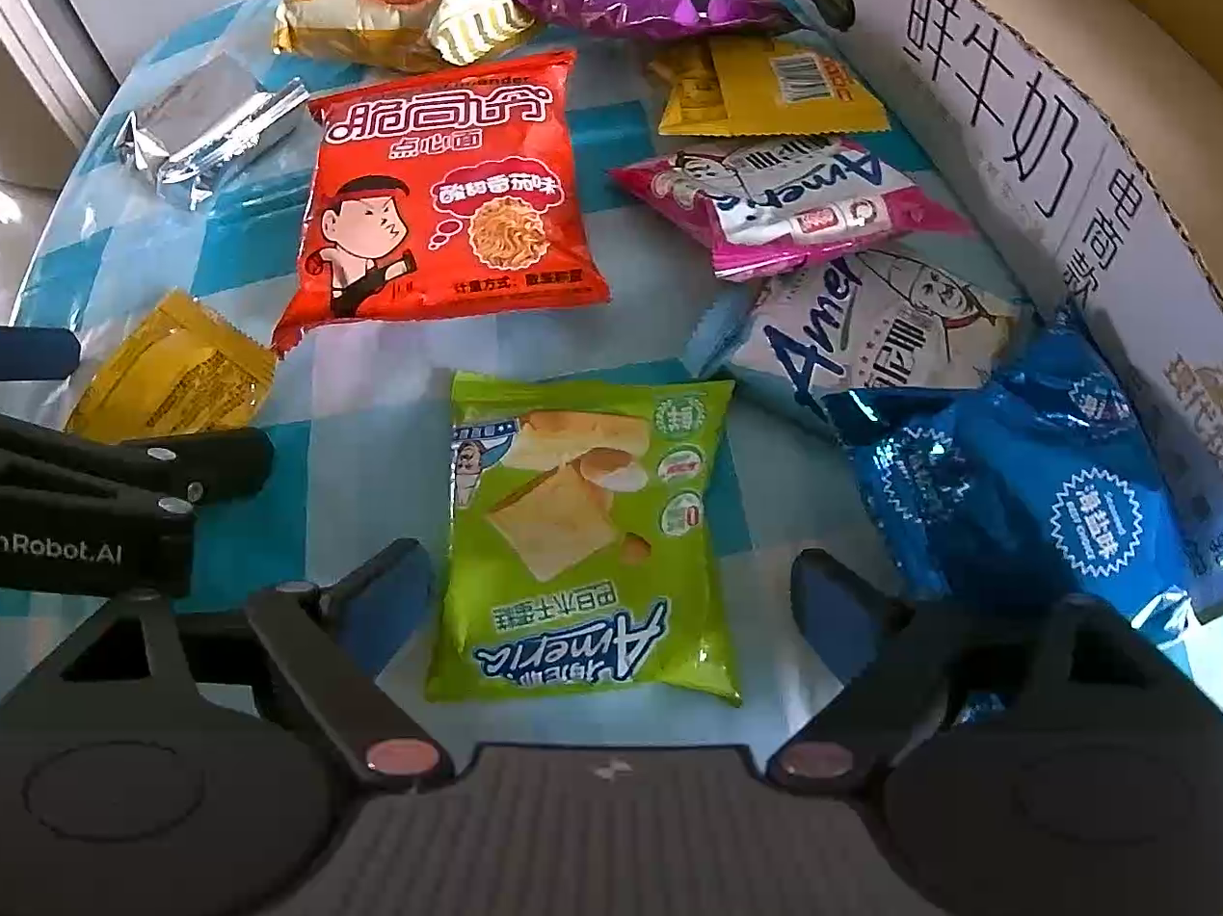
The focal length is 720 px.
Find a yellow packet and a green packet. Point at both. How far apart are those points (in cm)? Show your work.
Yellow packet: at (775, 86), depth ≈ 20.9 cm
Green packet: at (582, 582), depth ≈ 15.1 cm
Gap in the image plane ≈ 14.6 cm
Depth gap = 20.9 - 15.1 = 5.8 cm
Straight-line distance = √(gap in the image plane² + depth gap²) = √(14.6² + 5.8²) = 15.7 cm
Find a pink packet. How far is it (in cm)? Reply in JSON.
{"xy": [780, 203], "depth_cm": 17.4}
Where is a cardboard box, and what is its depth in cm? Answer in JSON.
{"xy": [1165, 160], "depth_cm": 20.8}
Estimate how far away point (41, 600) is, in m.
0.167
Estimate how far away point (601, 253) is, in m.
0.211
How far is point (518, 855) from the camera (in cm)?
4.3
